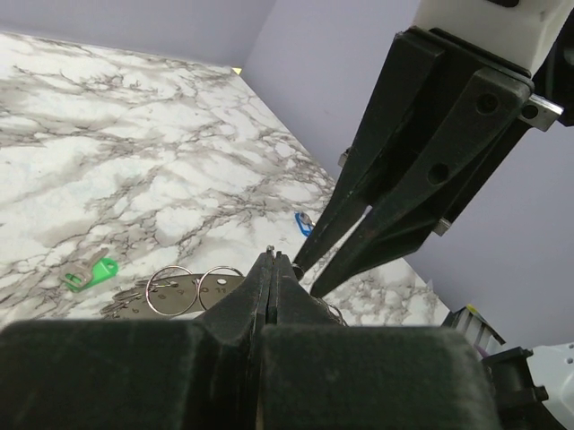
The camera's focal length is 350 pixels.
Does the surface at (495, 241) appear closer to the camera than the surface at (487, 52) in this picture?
No.
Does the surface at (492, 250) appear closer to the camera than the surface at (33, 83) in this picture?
No.
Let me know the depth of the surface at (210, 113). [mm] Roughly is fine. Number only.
643
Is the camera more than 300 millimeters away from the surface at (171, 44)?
Yes.
